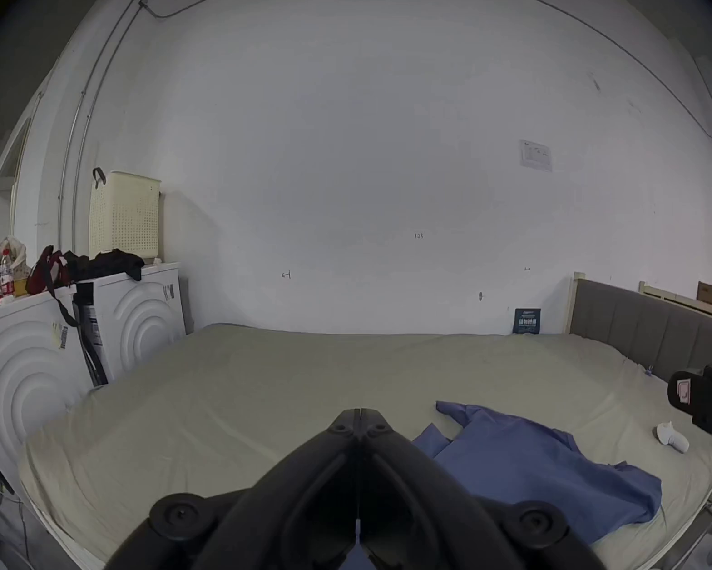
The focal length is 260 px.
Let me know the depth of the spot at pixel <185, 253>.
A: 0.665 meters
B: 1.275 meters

B

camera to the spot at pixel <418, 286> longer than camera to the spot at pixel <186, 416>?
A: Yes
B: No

A

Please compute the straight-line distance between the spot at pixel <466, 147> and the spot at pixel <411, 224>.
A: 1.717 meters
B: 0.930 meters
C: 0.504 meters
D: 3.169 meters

C

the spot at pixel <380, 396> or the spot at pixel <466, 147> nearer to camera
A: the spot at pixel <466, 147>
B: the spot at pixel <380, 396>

B

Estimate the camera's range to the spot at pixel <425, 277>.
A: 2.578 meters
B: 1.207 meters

B

